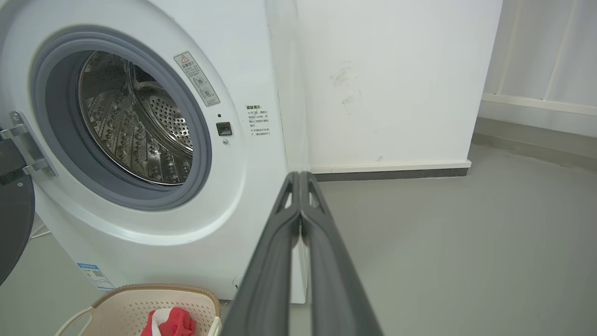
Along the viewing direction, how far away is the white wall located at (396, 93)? Depth: 0.884 metres.
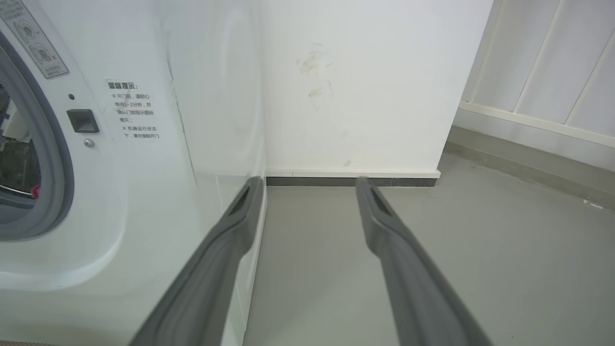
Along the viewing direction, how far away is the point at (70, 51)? Depth: 0.167 metres.
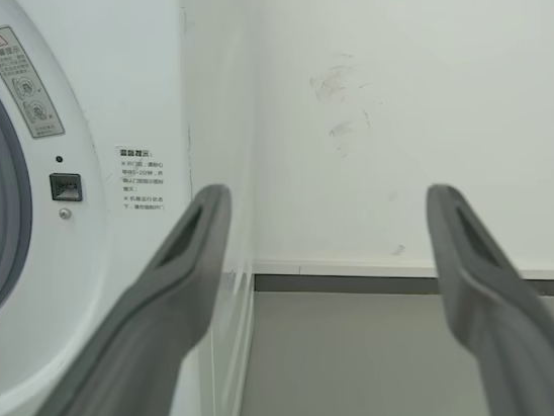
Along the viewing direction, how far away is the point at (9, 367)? Depth: 0.482 metres.
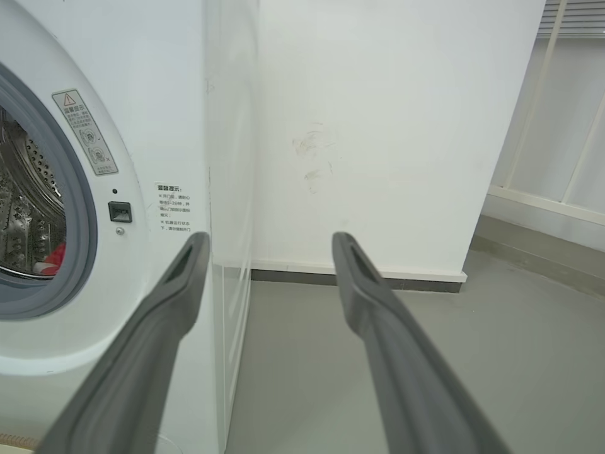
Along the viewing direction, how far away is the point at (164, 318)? Depth: 0.075 metres.
